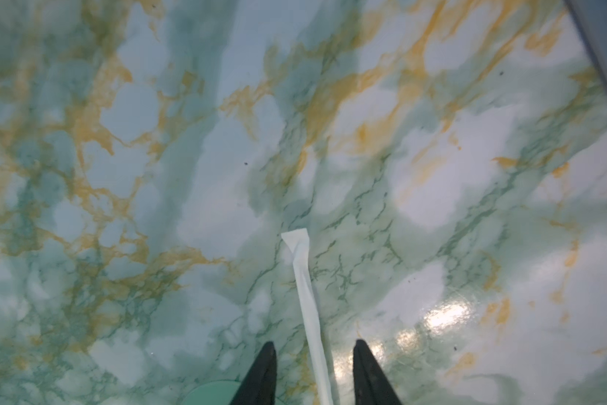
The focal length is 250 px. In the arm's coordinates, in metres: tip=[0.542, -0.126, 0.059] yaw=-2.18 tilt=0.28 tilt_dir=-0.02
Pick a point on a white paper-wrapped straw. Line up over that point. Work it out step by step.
White paper-wrapped straw: pixel (309, 297)
Spot straight below the gripper: (320, 296)
Error right in the picture ≈ -0.007 m
Error up in the picture ≈ -0.001 m
Picture right, in the arm's axes = (cos(yaw), sin(yaw)) = (cos(-2.18), sin(-2.18)) = (-0.572, -0.820)
Picture up, in the arm's axes = (-sin(yaw), cos(yaw)) = (0.820, -0.572)
Move = error right × picture right + error up × picture up = -0.007 × (-0.572, -0.820) + (-0.001) × (0.820, -0.572) = (0.003, 0.006) m
Target = tip + move = (0.542, -0.126) + (0.003, 0.006) = (0.545, -0.120) m
Length of the move = √(0.003² + 0.006²) = 0.007 m
Lined up before moving (within 0.02 m)? 0.007 < 0.02, so yes
